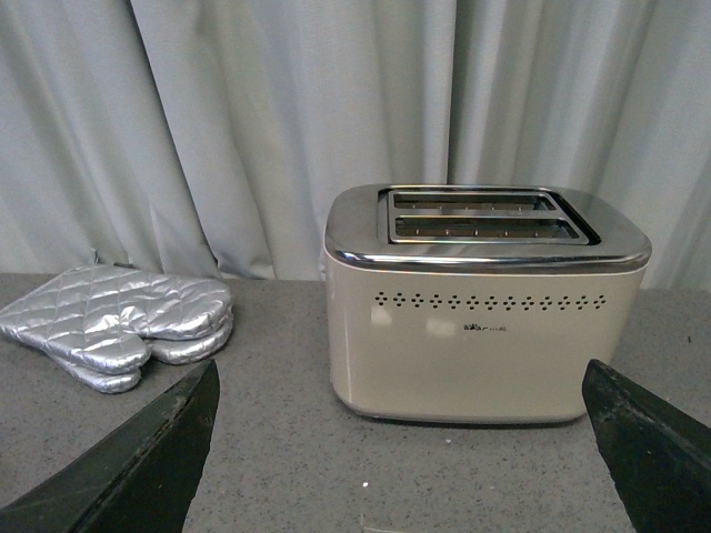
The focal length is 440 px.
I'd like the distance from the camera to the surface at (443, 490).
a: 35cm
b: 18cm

a: 35cm

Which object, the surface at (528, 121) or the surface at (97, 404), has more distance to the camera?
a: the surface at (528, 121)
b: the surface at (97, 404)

a: the surface at (528, 121)

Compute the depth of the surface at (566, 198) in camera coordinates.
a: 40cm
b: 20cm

a: 40cm

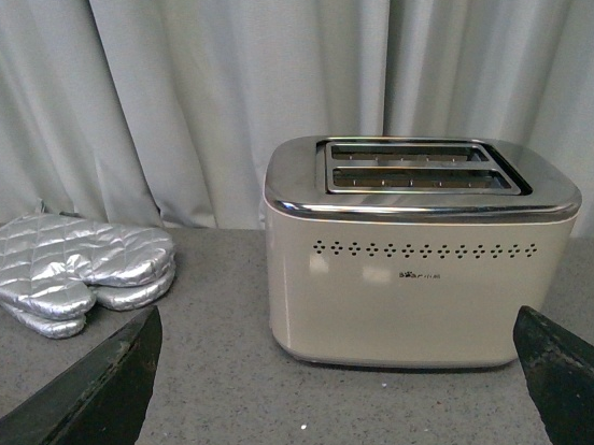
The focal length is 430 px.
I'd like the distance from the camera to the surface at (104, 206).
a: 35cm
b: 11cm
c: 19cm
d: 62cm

d: 62cm

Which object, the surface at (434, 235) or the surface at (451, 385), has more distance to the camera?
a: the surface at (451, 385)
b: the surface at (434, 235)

a: the surface at (451, 385)

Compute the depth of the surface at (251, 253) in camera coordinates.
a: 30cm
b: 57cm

b: 57cm

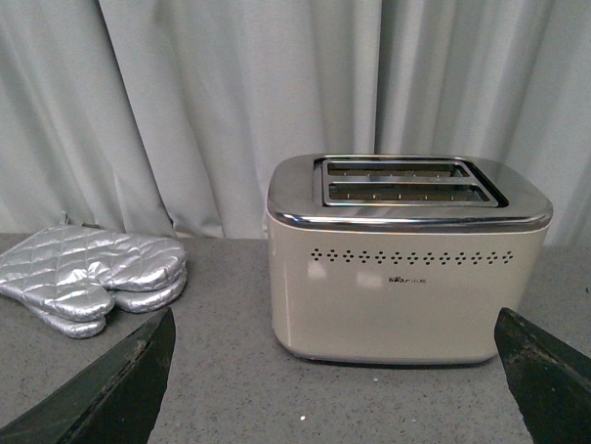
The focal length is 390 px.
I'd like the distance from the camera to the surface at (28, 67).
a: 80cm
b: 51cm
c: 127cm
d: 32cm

b: 51cm

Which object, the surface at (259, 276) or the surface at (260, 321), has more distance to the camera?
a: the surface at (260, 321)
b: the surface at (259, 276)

b: the surface at (259, 276)

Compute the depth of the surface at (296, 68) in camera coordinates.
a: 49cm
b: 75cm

a: 49cm

